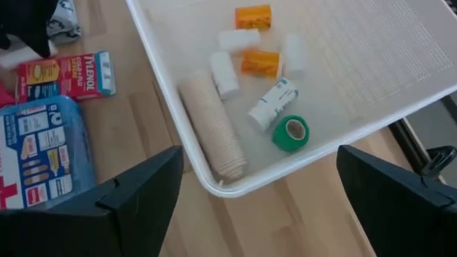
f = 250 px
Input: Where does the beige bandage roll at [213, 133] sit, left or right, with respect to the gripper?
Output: left
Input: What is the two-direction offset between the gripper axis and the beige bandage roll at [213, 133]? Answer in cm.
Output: left by 5.4, down by 9.3
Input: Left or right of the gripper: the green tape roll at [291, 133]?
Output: right
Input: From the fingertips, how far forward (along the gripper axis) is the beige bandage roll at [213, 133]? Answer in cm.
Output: 23.5
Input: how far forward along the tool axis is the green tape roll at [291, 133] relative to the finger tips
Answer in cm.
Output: 25.4
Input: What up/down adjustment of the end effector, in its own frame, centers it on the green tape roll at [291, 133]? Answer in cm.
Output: down by 10.2
